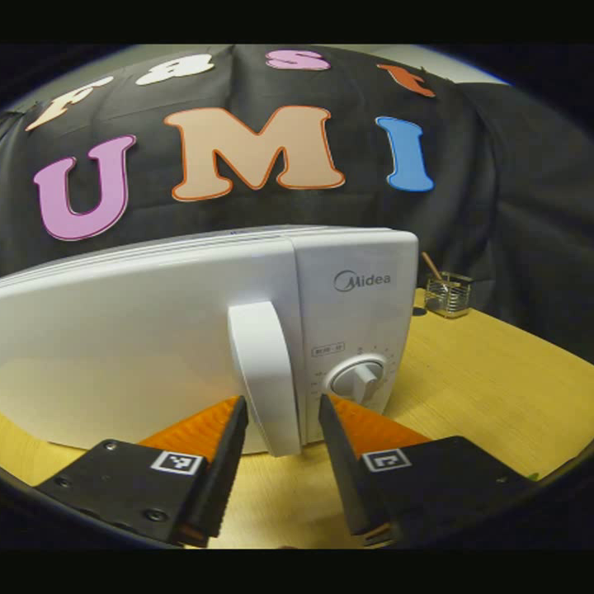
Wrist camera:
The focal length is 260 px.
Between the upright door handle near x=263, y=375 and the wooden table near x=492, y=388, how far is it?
Roughly 13.0 inches
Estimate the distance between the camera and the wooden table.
Roughly 9.6 inches
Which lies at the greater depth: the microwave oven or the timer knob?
The timer knob
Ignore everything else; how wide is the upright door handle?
Roughly 1.0 inches
